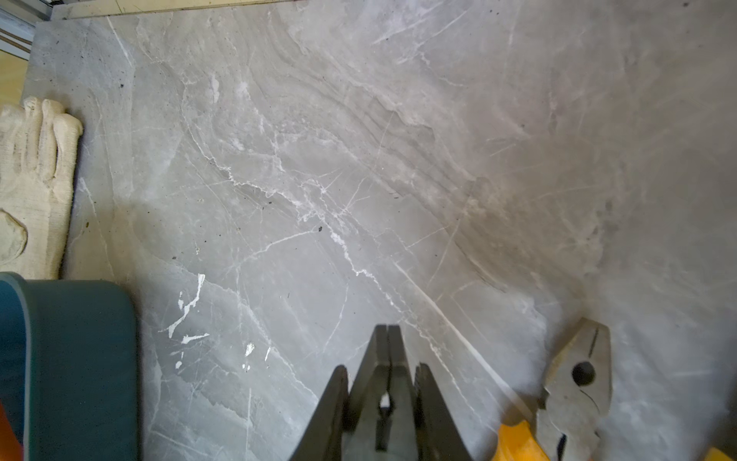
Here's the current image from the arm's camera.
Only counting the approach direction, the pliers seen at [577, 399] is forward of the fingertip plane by 1.0 cm.
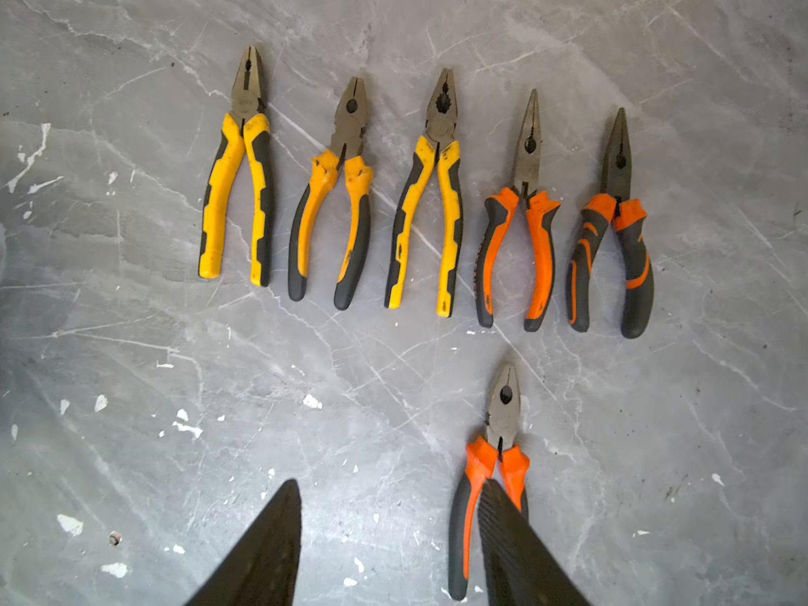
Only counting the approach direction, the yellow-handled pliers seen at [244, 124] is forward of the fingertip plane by 22.9 cm.
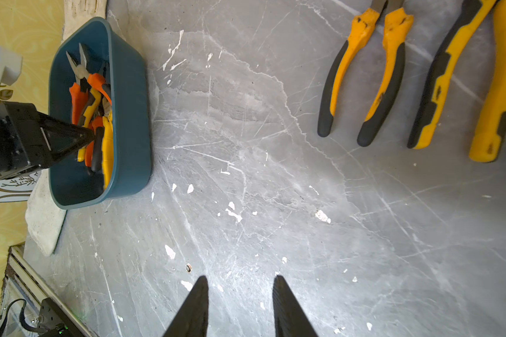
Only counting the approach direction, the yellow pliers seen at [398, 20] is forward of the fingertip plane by 13.9 cm.
